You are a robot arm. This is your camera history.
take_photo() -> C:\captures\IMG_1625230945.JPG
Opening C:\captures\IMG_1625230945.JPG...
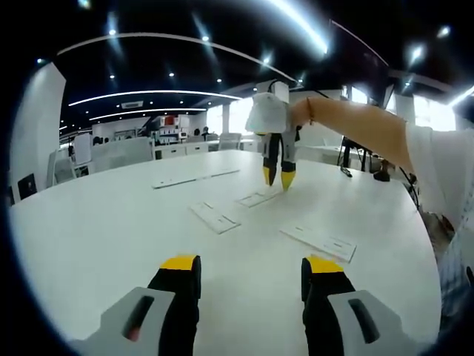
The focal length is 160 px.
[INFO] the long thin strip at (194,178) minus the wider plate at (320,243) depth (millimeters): 279
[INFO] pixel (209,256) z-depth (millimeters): 162
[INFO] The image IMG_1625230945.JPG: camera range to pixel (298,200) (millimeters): 317
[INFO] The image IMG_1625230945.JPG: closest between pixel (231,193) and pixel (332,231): pixel (332,231)
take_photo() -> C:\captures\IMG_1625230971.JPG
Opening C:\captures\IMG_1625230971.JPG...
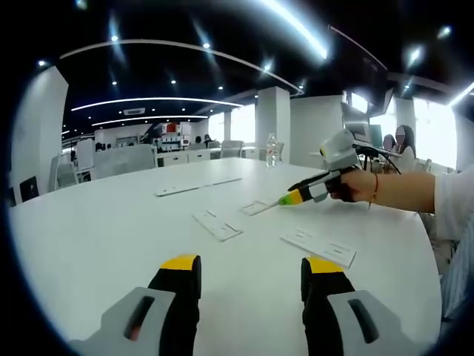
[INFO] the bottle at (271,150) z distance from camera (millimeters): 837
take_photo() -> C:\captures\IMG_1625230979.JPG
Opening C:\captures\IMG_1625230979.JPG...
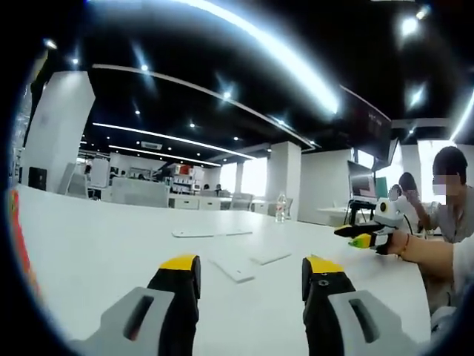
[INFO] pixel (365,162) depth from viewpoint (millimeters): 3531
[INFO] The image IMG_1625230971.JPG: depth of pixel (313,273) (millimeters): 77
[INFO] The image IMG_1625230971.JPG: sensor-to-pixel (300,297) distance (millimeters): 113
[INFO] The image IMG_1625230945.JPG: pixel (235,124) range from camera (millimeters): 5784
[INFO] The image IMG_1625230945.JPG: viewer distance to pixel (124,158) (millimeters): 823
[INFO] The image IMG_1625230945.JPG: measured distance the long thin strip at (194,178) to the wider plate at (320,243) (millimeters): 392
